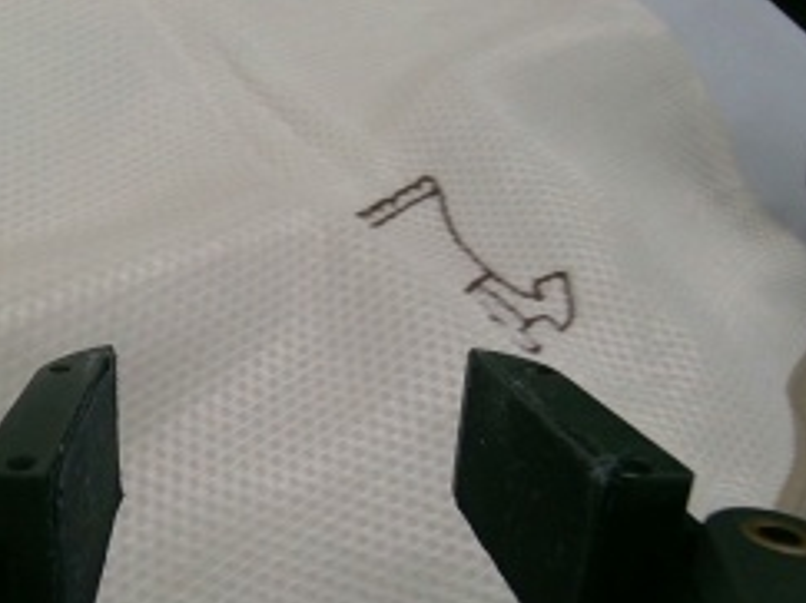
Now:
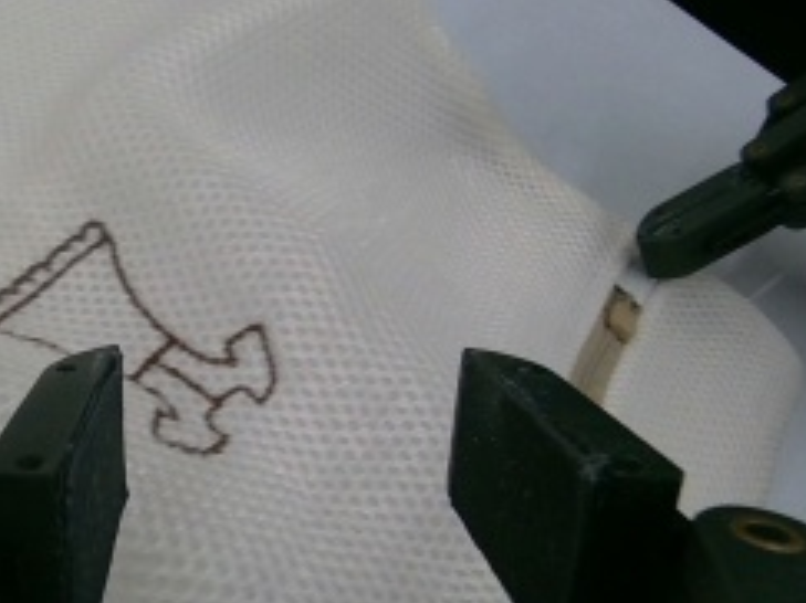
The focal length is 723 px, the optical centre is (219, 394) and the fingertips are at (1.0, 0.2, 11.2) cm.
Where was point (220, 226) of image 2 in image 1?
[533, 194]
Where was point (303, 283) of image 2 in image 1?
[601, 247]
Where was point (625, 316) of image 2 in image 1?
out of view
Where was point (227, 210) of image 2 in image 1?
[537, 183]
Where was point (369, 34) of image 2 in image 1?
[638, 76]
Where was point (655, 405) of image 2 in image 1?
out of view
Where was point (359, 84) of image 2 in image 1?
[624, 115]
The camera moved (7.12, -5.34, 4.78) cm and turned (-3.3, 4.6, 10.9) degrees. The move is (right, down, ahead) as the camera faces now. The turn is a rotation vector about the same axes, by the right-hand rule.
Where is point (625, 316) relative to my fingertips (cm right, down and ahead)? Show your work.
Match in image 1: out of view, so can't triangulate
Estimated depth ≈ 26.6 cm
Right of the camera ≈ 15.1 cm
Down from the camera ≈ -2.9 cm
From the fingertips = (right, down, depth) − fingertips = (15.1, -2.9, 26.6) − (1.0, 0.2, 11.2) = (14.1, -3.1, 15.4) cm
Is that point where the fingertips would close? no
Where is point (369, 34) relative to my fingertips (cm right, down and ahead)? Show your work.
Match in image 1: (638, 76)
Lens distortion: small
Without the rotation = (638, 76) rotated by (3.3, -4.6, -10.9) degrees = (505, -30)
Parallax in x = 505 − 369 = 136 px
Pixels from centre = 505 − 219 = 286 px
Depth = (focal length × move right − pixels from centre × move ahead) / parallax = (723 × 7.12 − 286 × 4.78) / 136 = (5147.76 − 1367.08) / 136 = 3780.68 / 136 = 27.8 cm
Right of the camera ≈ 5.8 cm
Down from the camera ≈ -14.0 cm
From the fingertips = (right, down, depth) − fingertips = (5.8, -14.0, 27.8) − (1.0, 0.2, 11.2) = (4.8, -14.2, 16.6) cm
Is that point where the fingertips would close? no
